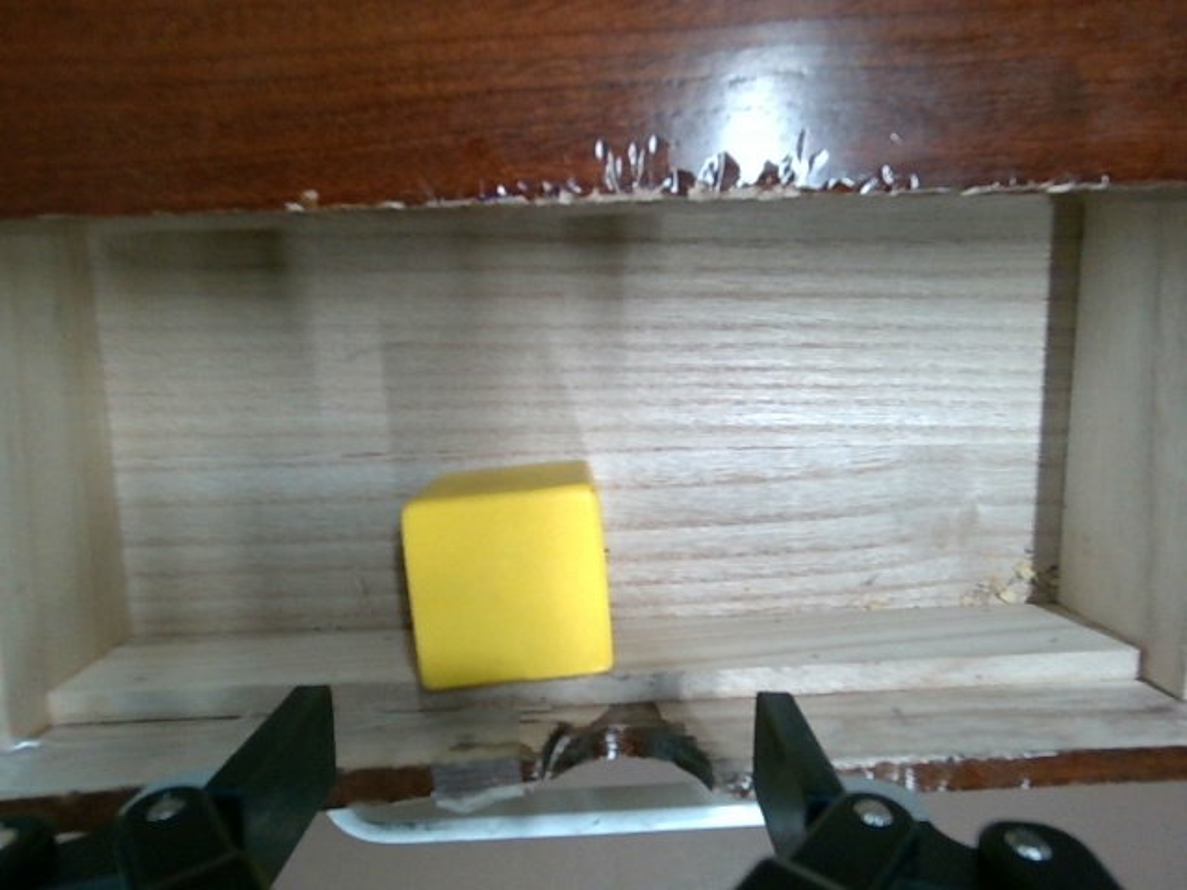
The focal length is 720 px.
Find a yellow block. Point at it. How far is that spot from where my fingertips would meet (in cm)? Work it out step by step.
Where the fingertips would meet: pixel (550, 709), depth ≈ 16.4 cm
Yellow block: pixel (505, 551), depth ≈ 18.1 cm
Ahead = object depth - fingertip depth = 18.1 - 16.4 = 1.7 cm
Right of the fingertips ≈ -1.3 cm
Down from the fingertips ≈ -3.4 cm
Total distance = √(ahead² + right² + down²) = √(1.7² + (-1.3)² + (-3.4)²) = 4.0 cm
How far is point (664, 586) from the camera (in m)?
0.228
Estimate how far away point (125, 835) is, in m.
0.100
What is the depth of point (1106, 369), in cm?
21.1
